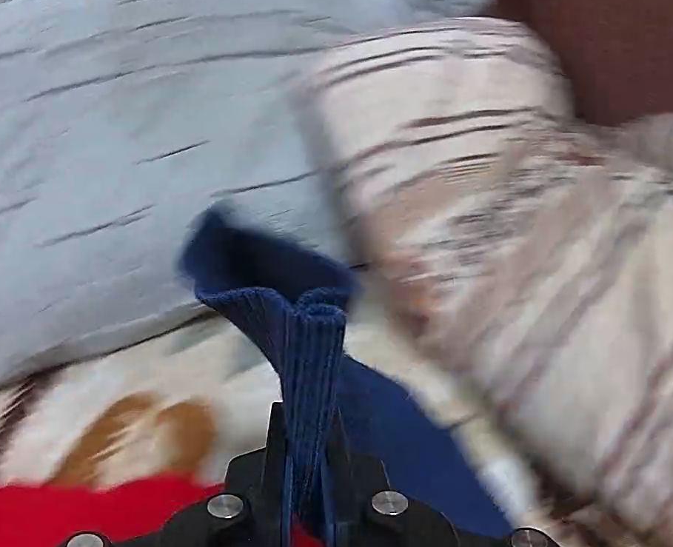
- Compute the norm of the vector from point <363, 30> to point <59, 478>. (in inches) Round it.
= 18
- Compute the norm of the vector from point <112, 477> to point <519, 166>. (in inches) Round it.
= 14
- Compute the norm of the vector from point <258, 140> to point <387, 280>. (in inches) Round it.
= 6
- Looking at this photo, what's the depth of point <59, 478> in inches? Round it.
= 9
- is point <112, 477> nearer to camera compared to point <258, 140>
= Yes
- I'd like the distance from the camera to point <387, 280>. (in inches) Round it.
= 12
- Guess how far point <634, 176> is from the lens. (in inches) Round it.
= 10
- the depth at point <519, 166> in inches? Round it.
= 12
